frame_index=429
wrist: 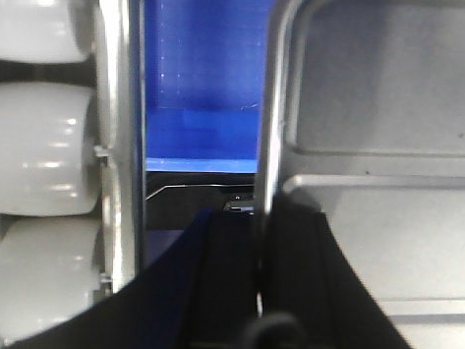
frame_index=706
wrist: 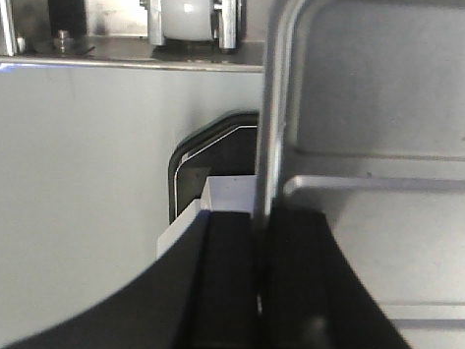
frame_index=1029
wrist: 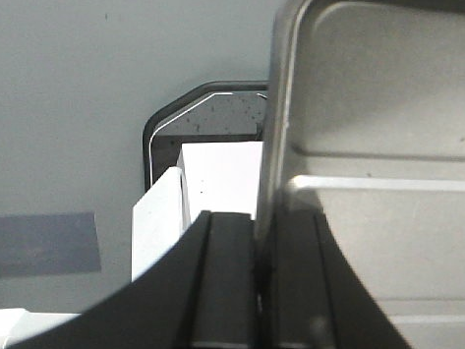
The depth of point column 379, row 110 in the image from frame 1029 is 13 cm.
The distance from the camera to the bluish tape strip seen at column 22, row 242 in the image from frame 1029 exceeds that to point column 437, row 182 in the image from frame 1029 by 81 cm.
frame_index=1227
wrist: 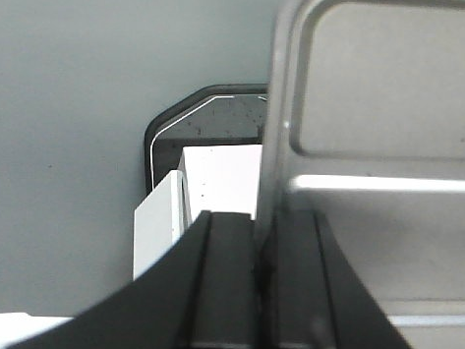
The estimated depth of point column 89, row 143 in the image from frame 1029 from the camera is 99 cm.
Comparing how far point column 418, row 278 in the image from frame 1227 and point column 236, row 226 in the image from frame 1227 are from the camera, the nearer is point column 236, row 226 in the image from frame 1227.
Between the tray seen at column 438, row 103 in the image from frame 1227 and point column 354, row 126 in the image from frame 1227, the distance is 2 cm.
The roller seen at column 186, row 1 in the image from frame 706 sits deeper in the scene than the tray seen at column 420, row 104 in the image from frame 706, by 10 cm.
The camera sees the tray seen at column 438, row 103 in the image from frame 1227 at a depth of 11 cm.
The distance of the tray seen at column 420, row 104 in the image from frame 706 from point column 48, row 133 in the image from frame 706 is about 88 cm.
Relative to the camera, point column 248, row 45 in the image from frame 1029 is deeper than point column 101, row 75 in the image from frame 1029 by 17 cm.
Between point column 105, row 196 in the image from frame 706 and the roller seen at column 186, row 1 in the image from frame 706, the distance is 75 cm.
